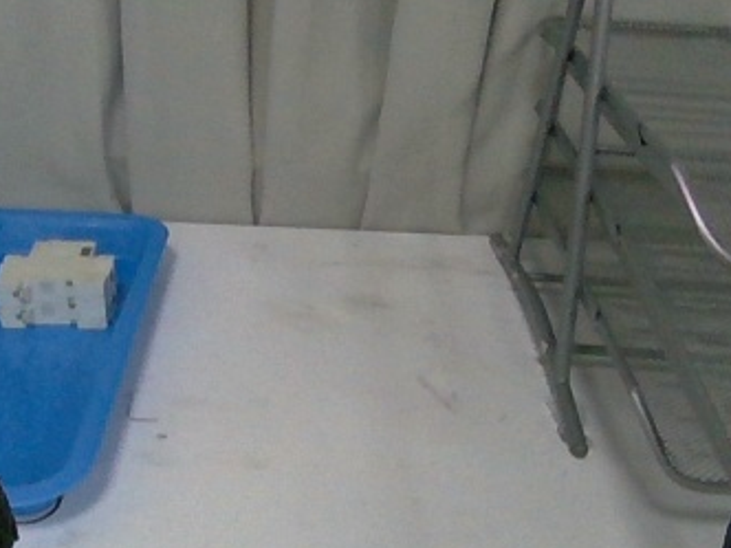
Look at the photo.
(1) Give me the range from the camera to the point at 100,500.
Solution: Around 18.0 inches.
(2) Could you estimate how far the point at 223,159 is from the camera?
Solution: Around 27.4 inches.
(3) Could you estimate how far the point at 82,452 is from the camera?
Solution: Around 18.0 inches.
